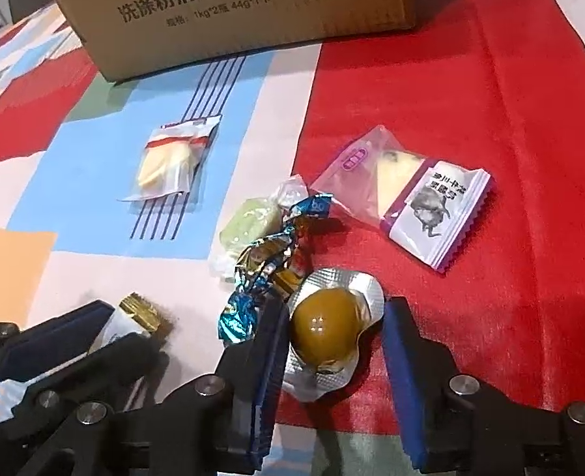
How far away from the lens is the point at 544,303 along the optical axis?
0.114 m

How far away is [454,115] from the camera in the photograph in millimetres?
165

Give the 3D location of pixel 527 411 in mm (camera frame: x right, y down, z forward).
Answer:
(48, 38, 68)

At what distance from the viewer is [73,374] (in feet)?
0.374

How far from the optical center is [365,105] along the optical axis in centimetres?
18.5

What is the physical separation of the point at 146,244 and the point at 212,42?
0.139m

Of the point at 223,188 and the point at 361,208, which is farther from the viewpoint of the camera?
the point at 223,188

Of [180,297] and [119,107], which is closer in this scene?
[180,297]

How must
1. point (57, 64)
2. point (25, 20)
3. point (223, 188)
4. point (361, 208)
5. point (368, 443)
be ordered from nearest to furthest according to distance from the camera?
point (368, 443) → point (361, 208) → point (223, 188) → point (57, 64) → point (25, 20)

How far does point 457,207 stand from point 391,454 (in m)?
0.087

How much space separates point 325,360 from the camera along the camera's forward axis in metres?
0.119

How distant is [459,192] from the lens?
13.5 cm

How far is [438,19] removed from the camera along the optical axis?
0.207 m

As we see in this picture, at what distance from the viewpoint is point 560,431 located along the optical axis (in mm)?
62

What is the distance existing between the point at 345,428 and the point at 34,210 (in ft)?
0.780

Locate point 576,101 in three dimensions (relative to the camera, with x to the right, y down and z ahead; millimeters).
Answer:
(134, -63, 147)

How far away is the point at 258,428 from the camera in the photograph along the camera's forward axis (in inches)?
3.00

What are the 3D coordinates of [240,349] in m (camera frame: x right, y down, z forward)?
(-0.014, 0.028, 0.099)

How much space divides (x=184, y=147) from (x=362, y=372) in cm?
13.7

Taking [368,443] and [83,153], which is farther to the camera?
[83,153]

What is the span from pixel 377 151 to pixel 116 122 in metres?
0.188

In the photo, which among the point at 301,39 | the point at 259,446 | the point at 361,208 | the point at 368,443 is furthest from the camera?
the point at 301,39

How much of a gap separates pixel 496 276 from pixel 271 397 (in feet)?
0.280
